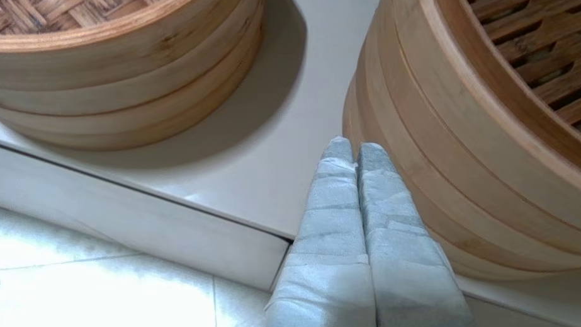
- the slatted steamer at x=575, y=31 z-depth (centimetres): 23.4
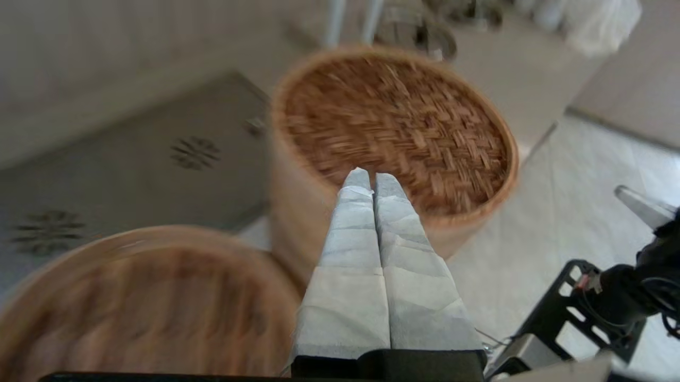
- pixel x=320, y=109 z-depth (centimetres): 37.6
